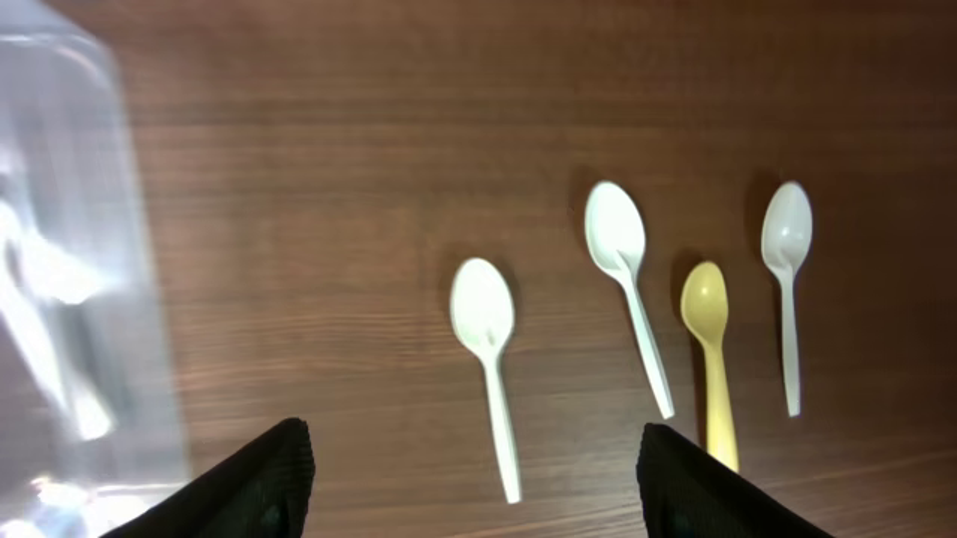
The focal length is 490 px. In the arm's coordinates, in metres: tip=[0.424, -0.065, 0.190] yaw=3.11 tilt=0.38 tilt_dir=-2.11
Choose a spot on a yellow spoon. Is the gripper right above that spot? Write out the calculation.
Yellow spoon: pixel (703, 296)
Spot straight below the gripper: (410, 291)
Offset right in the picture: about 0.188 m
Offset up in the picture: about -0.005 m
Picture right, in the arm's axes = (cos(yaw), sin(yaw)) = (cos(3.11), sin(3.11)) = (-1.000, 0.032)
Picture up, in the arm's axes = (-sin(yaw), cos(yaw)) = (-0.032, -1.000)
Move = offset right * picture right + offset up * picture up = 0.188 * (-1.000, 0.032) + (-0.005) * (-0.032, -1.000) = (-0.188, 0.011) m
Target = tip + move = (0.424, -0.065) + (-0.188, 0.011) = (0.236, -0.054) m
Length of the move = sqrt((-0.188)^2 + 0.011^2) = 0.188 m
Lined up (within 0.02 m)? 0.188 >= 0.02, so no
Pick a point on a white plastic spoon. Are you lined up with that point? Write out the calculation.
White plastic spoon: pixel (785, 236)
Spot straight below the gripper: (410, 291)
Offset right in the picture: about 0.246 m
Offset up in the picture: about 0.035 m
Picture right, in the arm's axes = (cos(yaw), sin(yaw)) = (cos(3.11), sin(3.11)) = (-1.000, 0.032)
Picture up, in the arm's axes = (-sin(yaw), cos(yaw)) = (-0.032, -1.000)
Move = offset right * picture right + offset up * picture up = 0.246 * (-1.000, 0.032) + 0.035 * (-0.032, -1.000) = (-0.247, -0.027) m
Target = tip + move = (0.424, -0.065) + (-0.247, -0.027) = (0.177, -0.092) m
Length of the move = sqrt((-0.247)^2 + (-0.027)^2) = 0.248 m
Lined up (within 0.02 m)? 0.248 >= 0.02, so no
